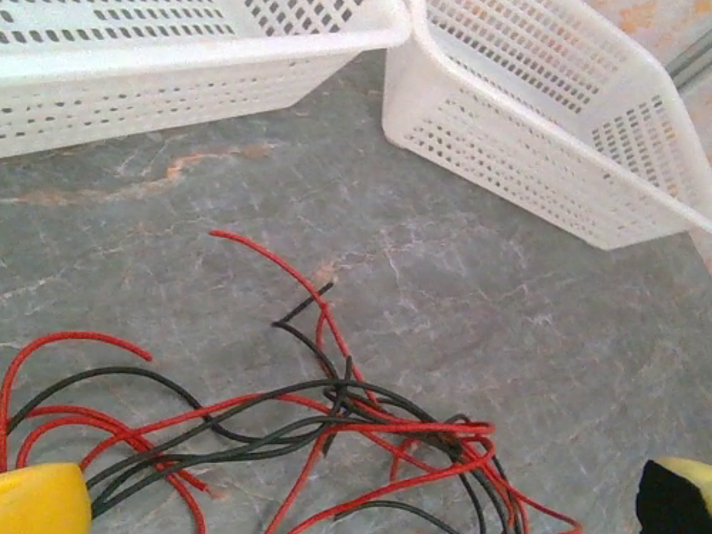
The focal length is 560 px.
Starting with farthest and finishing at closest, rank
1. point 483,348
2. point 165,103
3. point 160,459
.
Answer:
point 483,348, point 165,103, point 160,459

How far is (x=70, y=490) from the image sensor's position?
0.292 ft

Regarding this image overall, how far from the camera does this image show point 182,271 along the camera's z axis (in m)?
0.315

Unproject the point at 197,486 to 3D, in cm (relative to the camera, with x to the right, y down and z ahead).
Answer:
(-7.2, 9.9, 25.0)

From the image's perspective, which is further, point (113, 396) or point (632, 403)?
point (632, 403)

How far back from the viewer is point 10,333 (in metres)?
0.253

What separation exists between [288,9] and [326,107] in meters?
0.077

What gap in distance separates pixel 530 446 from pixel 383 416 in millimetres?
127

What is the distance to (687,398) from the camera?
0.521 metres

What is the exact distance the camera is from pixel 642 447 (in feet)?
1.478

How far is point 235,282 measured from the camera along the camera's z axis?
0.330m

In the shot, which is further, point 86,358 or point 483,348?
point 483,348

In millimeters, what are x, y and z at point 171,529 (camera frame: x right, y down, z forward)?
(-83, 118, 248)

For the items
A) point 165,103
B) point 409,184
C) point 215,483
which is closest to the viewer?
point 215,483

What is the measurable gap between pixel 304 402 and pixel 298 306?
0.081m

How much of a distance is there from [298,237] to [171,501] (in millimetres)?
180

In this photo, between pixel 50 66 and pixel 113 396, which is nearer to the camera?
pixel 50 66

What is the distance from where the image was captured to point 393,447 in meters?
0.312

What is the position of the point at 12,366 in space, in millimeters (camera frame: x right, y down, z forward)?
(-132, 38, 211)

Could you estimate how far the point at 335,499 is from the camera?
29.5 centimetres

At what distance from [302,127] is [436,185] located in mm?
126

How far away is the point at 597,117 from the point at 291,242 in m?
0.463

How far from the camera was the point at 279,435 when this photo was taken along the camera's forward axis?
256 millimetres
